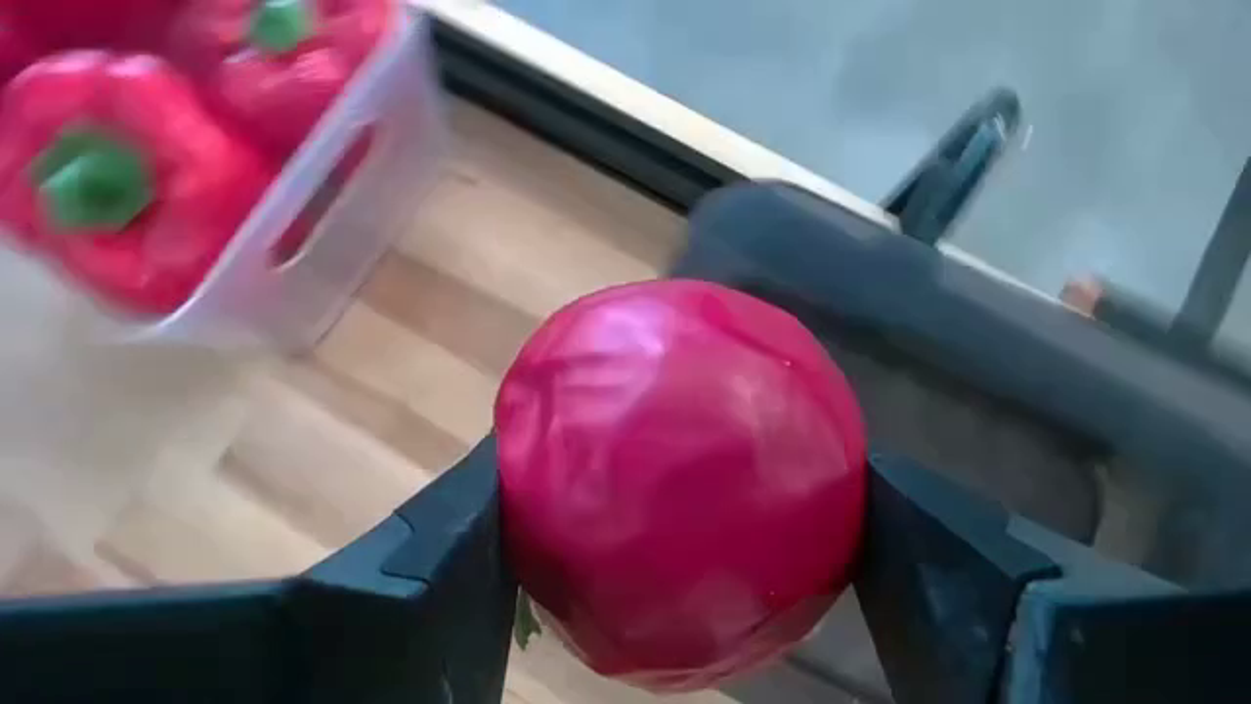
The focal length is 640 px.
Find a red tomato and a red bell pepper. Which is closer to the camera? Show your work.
Red tomato: at (679, 429), depth ≈ 7.7 cm
Red bell pepper: at (131, 182), depth ≈ 18.2 cm
Comparison: 7.7 < 18.2
Answer: red tomato
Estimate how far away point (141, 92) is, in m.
0.183
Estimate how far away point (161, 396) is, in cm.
25.6
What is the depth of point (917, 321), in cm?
18.7
